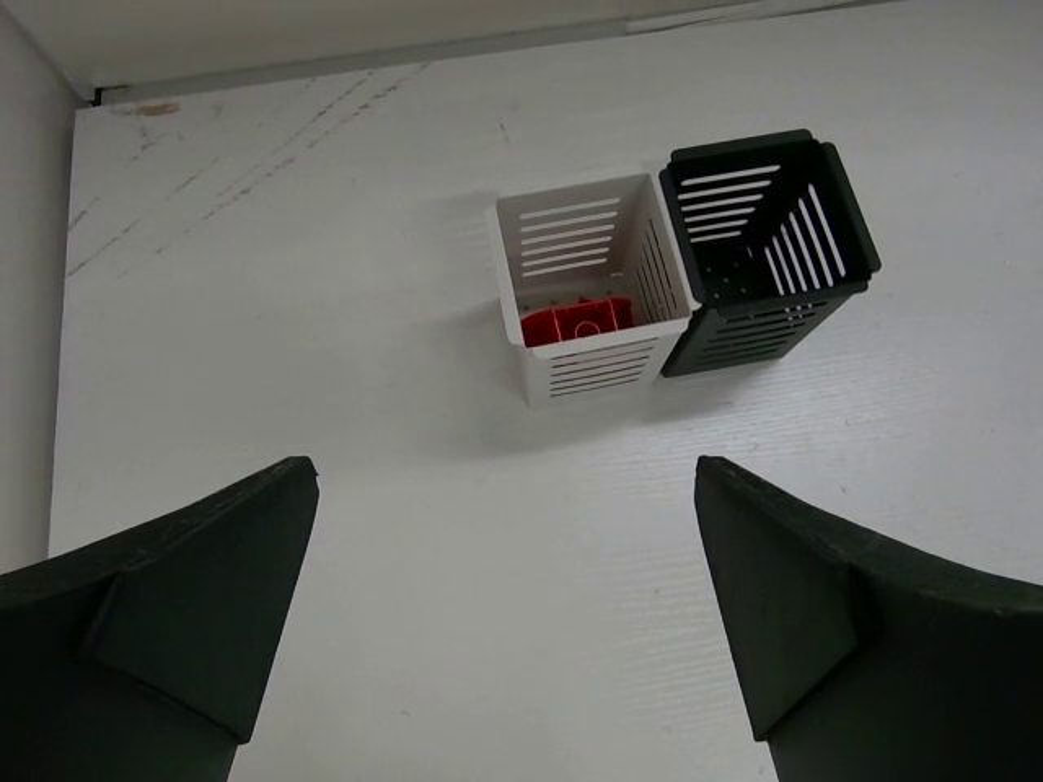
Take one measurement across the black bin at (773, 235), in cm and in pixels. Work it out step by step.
Actual span ~ 8.5 cm
Edges: (683, 261), (867, 231)
Span in the image = sqrt((867 - 683)**2 + (261 - 231)**2) = 186 px
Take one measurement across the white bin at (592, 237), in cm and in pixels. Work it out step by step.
Actual span ~ 8.2 cm
Edges: (503, 306), (682, 270)
Span in the image = sqrt((682 - 503)**2 + (306 - 270)**2) = 183 px
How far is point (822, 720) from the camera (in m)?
0.087
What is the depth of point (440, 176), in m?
0.420
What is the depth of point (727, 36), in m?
0.446
